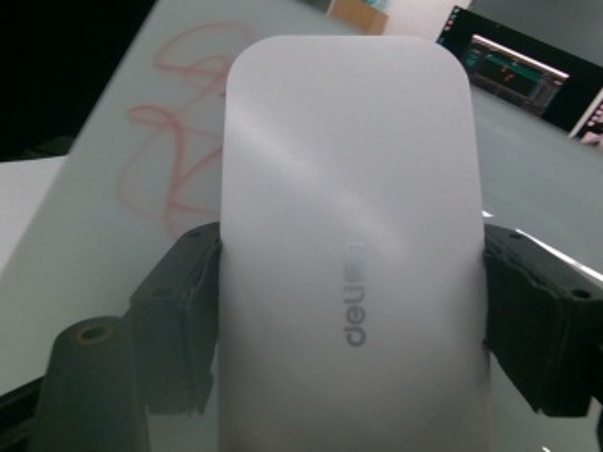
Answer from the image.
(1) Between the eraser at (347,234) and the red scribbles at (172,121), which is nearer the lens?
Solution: eraser
